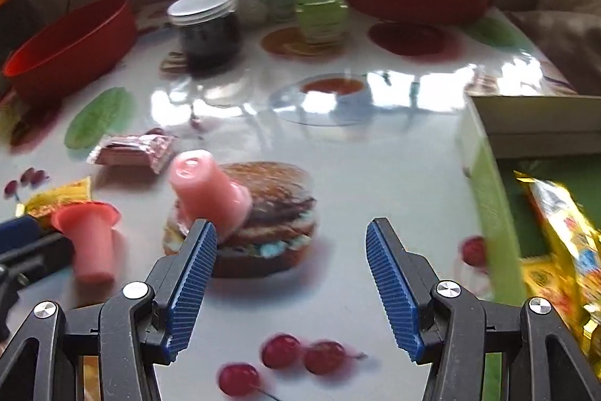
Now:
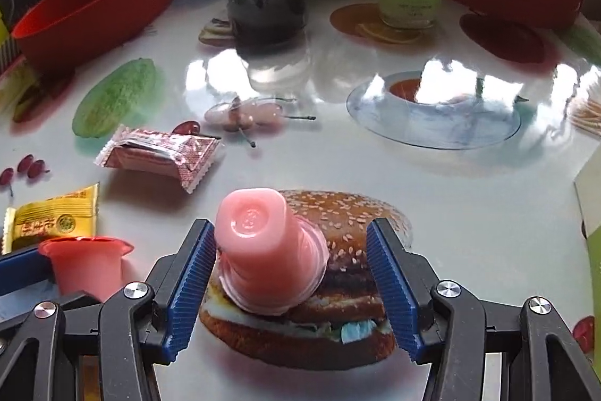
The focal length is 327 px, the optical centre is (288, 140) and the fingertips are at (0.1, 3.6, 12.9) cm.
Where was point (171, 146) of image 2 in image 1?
[143, 142]
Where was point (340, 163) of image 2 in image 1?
[264, 143]
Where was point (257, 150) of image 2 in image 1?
[205, 142]
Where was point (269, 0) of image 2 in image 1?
[211, 34]
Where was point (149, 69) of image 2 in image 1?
[123, 95]
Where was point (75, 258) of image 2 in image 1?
[78, 220]
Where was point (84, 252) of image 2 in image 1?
[85, 214]
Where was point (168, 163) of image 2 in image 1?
[140, 153]
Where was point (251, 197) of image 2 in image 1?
[190, 155]
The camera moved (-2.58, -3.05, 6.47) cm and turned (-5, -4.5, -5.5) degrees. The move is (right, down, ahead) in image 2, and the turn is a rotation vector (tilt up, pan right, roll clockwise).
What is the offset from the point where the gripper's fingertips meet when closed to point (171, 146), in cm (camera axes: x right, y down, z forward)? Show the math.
Same point in image 1: (143, 142)
Lens distortion: small
With the camera's turn undone = (143, 142) rotated by (5, 4.5, 5.5) degrees = (174, 101)
Shift in y = 101 − 146 = -45 px
Pixels from centre = 101 − 140 = -39 px
Depth = (focal length × move down − pixels from centre × move ahead) ÷ shift = (327 × (-3.05) − (-39) × 6.47) ÷ (-45) = (-997.35 − (-252.33)) ÷ (-45) = -745.02 ÷ (-45) = 16.6 cm
Right of the camera ≈ -6.2 cm
Down from the camera ≈ 0.3 cm
Offset = (right, down, depth) − fingertips = (-6.2, 0.3, 16.6) − (0.1, 3.6, 12.9) = (-6.3, -3.3, 3.7) cm
Would the fingertips close on that exact spot? no
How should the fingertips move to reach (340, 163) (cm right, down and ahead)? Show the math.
Same point in image 1: (264, 143)
Lens distortion: small
With the camera's turn undone = (264, 143) rotated by (5, 4.5, 5.5) degrees = (291, 113)
Shift in y = 113 − 163 = -50 px
Pixels from centre = 113 − 140 = -27 px
Depth = (focal length × move down − pixels from centre × move ahead) ÷ shift = (327 × (-3.05) − (-27) × 6.47) ÷ (-50) = (-997.35 − (-174.69)) ÷ (-50) = -822.66 ÷ (-50) = 16.5 cm
Right of the camera = (x − centre x) × depth ÷ focal length = (340 − 288) × 16.5 ÷ 327 = 2.6 cm
Down from the camera = (y − centre y) × depth ÷ focal length = (163 − 140) × 16.5 ÷ 327 = 1.2 cm
Offset = (right, down, depth) − fingertips = (2.6, 1.2, 16.5) − (0.1, 3.6, 12.9) = (2.5, -2.4, 3.6) cm
Would the fingertips close on that exact spot? no
